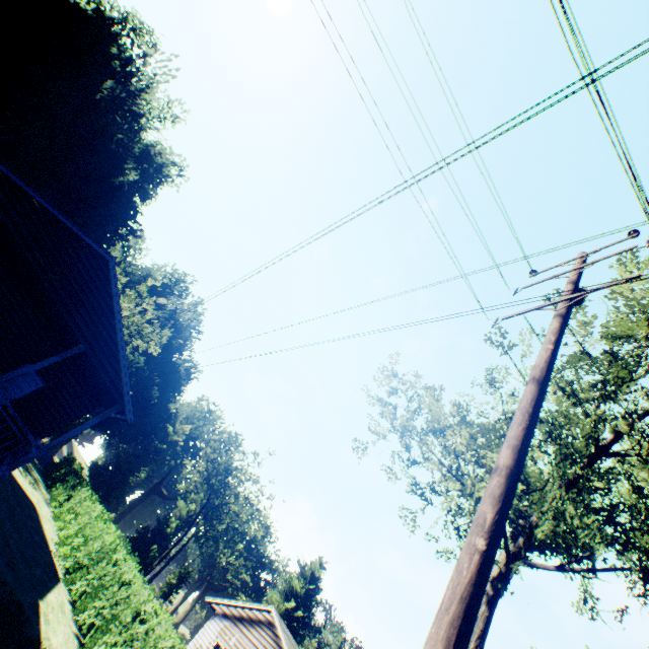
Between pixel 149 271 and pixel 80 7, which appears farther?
pixel 149 271

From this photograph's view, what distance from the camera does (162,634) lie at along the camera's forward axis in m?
9.71

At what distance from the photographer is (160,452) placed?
247ft

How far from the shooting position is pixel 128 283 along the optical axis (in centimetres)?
6706

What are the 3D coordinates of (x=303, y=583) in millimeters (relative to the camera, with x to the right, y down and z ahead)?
(-3688, 45960, 57562)

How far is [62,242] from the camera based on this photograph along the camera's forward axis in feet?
38.2

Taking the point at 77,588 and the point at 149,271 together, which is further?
the point at 149,271

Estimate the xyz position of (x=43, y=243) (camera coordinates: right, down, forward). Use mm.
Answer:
(-9769, -2799, 11266)

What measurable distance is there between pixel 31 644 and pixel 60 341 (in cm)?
1104

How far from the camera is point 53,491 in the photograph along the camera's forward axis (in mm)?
28156

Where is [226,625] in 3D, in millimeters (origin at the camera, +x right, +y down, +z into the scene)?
(-6771, 20804, 22453)

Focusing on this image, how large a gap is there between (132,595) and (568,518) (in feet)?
47.5

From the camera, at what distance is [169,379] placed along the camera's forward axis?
59.8 meters

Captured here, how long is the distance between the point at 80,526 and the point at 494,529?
24645mm

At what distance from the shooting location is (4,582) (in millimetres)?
8570

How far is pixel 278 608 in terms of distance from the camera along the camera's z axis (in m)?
54.1

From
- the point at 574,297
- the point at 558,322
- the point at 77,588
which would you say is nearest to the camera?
the point at 558,322

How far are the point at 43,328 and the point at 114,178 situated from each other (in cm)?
3393

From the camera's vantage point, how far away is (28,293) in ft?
47.9

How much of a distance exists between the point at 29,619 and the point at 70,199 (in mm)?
48473

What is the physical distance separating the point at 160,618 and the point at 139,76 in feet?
188

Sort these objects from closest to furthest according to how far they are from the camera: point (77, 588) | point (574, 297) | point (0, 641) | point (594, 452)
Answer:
point (574, 297) < point (0, 641) < point (594, 452) < point (77, 588)

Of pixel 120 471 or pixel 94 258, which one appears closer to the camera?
pixel 94 258
